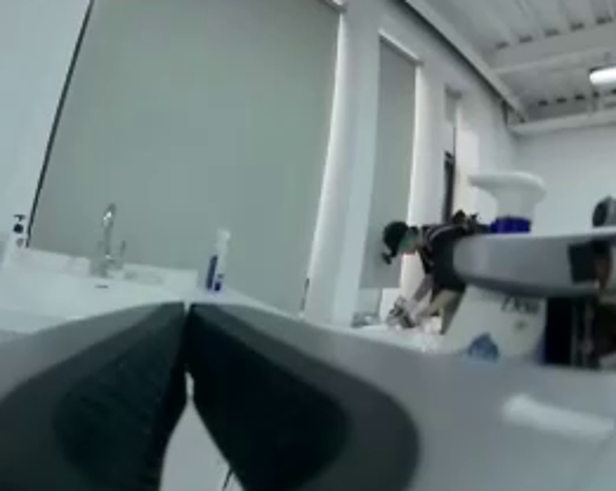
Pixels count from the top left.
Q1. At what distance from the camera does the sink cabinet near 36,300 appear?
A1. 65.8 cm.

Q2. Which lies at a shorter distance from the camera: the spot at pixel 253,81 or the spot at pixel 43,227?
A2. The spot at pixel 43,227.

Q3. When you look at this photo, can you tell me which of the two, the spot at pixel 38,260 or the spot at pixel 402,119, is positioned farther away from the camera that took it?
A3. The spot at pixel 402,119.

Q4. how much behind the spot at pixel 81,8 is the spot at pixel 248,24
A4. 71.7 cm.

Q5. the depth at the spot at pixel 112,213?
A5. 98.2 cm.

